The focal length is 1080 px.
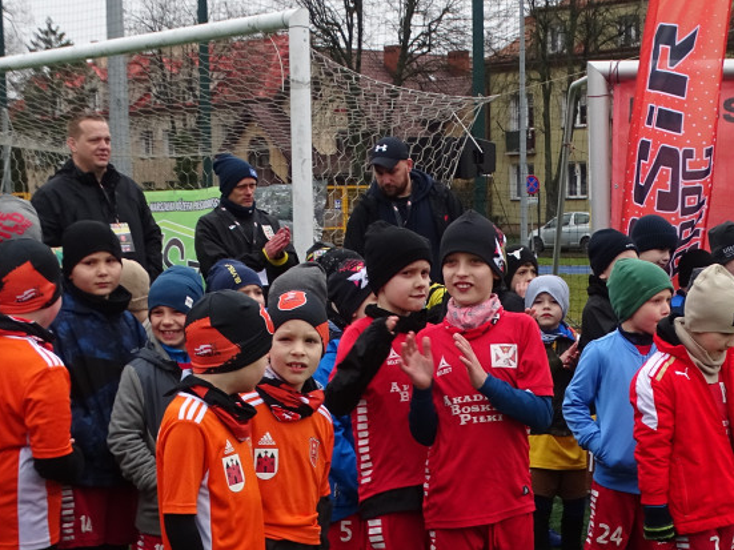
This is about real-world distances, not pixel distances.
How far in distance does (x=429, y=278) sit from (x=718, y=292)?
3.67 ft

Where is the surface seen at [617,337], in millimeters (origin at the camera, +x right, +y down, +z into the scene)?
(1150, 287, 4899)

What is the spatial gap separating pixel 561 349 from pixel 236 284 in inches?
86.1

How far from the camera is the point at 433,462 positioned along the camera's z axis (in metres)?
3.66

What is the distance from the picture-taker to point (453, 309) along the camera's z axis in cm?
377

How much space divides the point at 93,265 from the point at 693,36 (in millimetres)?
4582

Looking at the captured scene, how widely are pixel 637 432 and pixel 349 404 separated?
1.19m

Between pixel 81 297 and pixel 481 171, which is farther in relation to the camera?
pixel 481 171

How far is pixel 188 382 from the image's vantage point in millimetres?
3122

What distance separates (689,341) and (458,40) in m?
7.52

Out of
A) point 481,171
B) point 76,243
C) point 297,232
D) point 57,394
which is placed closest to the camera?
point 57,394

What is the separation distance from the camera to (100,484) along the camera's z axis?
13.7 feet

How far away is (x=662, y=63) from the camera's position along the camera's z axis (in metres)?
7.07

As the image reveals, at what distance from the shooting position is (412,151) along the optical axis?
9566 mm

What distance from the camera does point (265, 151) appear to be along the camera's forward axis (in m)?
8.33

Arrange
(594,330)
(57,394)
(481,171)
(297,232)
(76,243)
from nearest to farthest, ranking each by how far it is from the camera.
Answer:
(57,394) → (76,243) → (594,330) → (297,232) → (481,171)

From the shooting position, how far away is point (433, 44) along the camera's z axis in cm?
1313

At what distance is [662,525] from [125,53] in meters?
6.07

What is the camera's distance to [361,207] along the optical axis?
616cm

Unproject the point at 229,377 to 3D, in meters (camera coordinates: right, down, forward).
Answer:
(-0.39, 0.29, 3.11)

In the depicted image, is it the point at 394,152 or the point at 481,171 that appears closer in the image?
the point at 394,152

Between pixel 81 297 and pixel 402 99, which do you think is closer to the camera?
pixel 81 297

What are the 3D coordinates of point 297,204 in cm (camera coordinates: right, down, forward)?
(-44, -45, 705)
